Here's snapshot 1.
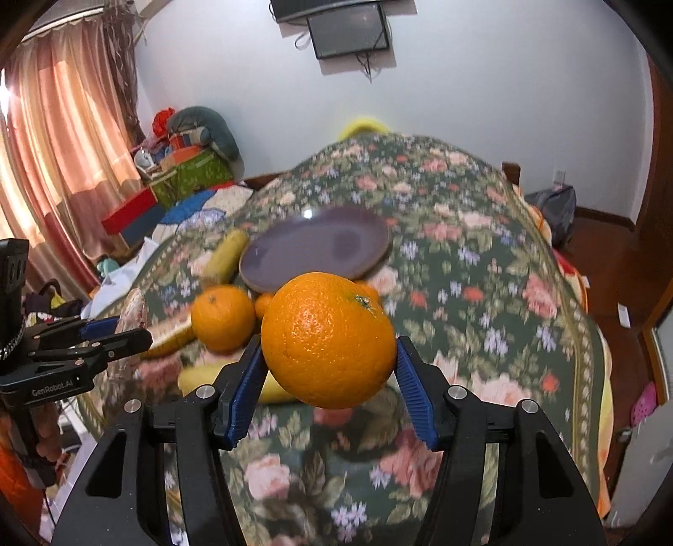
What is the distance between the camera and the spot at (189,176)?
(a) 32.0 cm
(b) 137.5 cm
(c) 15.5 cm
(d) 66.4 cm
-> b
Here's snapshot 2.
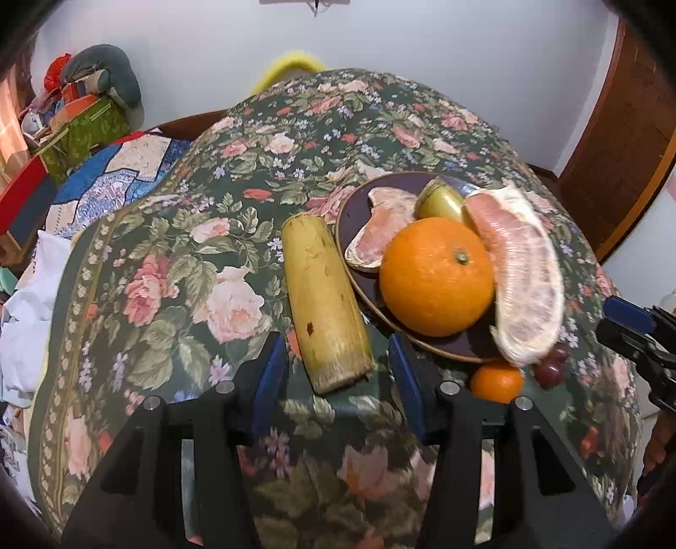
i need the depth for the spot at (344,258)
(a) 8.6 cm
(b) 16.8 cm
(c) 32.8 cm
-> b
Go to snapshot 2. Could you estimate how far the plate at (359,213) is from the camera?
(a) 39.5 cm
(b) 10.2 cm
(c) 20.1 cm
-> c
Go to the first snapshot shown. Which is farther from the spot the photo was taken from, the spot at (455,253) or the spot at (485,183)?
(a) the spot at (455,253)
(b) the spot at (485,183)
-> b
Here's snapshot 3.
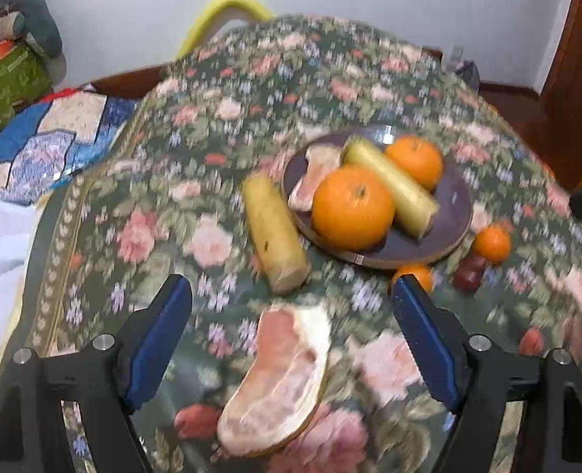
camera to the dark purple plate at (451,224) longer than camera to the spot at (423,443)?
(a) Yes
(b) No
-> a
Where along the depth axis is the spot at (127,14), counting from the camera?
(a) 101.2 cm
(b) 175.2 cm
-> a
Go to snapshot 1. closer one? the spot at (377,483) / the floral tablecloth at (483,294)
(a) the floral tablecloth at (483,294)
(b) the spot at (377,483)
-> b
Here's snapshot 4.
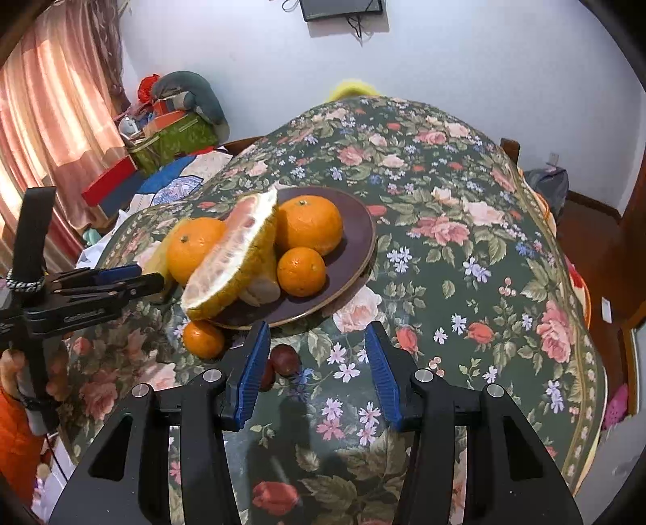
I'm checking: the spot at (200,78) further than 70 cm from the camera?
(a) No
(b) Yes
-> b
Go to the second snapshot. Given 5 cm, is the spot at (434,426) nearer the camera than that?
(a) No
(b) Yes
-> a
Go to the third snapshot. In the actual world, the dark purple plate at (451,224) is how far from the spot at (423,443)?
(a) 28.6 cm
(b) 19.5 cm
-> b
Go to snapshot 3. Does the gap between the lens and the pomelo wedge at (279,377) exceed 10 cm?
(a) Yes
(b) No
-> a
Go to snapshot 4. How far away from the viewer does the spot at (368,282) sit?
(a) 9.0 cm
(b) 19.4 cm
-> b
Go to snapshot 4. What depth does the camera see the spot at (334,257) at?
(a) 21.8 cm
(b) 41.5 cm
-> a
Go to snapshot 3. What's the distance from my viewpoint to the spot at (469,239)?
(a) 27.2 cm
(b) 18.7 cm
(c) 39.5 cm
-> a
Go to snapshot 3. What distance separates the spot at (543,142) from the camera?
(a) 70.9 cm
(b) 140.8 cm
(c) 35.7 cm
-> b
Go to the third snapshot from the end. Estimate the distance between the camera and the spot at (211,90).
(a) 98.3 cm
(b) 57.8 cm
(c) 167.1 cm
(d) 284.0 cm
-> a
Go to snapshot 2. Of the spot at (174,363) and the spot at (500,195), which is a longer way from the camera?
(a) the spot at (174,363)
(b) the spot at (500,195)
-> b
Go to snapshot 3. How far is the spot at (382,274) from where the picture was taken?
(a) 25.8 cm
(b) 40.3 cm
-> a
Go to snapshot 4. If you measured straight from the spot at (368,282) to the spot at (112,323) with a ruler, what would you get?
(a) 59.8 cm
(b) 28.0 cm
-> b
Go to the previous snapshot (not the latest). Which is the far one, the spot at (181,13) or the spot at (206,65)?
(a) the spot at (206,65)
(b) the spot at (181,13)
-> b
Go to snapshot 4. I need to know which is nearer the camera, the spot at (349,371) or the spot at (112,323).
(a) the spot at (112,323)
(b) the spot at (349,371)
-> b
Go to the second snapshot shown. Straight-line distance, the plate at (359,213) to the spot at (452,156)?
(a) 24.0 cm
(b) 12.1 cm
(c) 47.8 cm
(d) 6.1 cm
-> a
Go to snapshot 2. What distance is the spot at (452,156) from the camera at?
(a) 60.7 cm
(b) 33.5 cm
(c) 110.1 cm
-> b
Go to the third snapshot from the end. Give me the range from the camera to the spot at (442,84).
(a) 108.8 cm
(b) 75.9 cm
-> a
